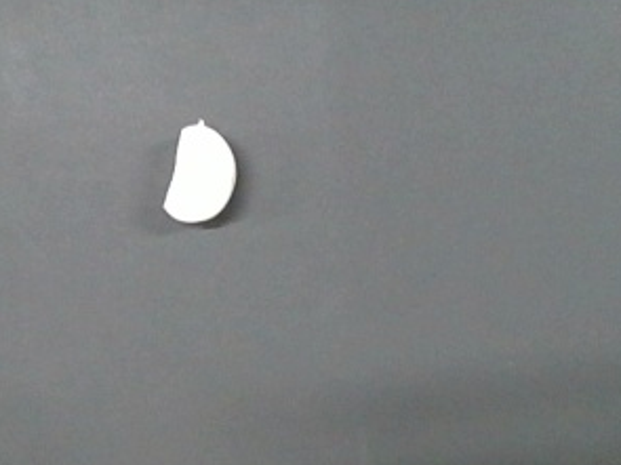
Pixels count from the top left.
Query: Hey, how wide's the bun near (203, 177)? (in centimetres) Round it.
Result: about 4 cm
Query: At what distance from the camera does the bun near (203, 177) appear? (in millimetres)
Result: about 547 mm
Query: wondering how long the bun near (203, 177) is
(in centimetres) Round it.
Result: about 6 cm
